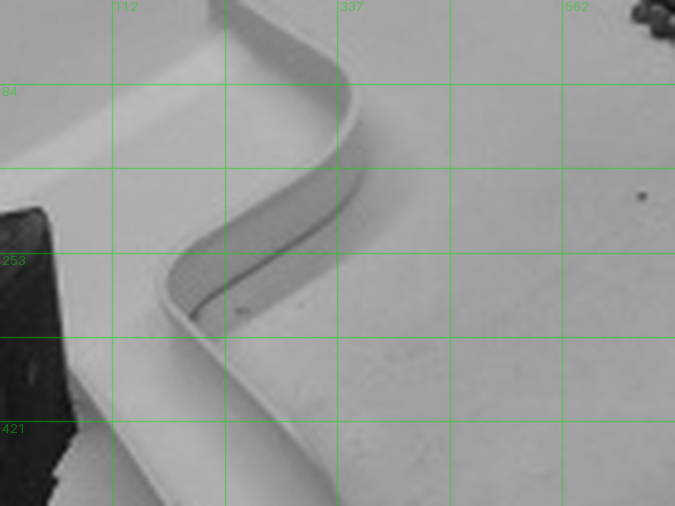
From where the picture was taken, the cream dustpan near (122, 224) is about 27.1 centimeters away.
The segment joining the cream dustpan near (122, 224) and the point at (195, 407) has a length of 6.9 centimeters.
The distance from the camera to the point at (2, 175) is 29.8 centimeters.
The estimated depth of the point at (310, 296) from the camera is 23.8 centimeters.
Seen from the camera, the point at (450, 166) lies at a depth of 26.1 centimeters.
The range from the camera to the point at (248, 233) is 24.0 centimeters.
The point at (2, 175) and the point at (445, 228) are 13.2 centimeters apart.
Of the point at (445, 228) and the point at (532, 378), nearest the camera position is the point at (532, 378).
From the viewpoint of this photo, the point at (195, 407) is 22.0 centimeters away.
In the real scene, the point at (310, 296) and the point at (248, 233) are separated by 2.0 centimeters, point to point.
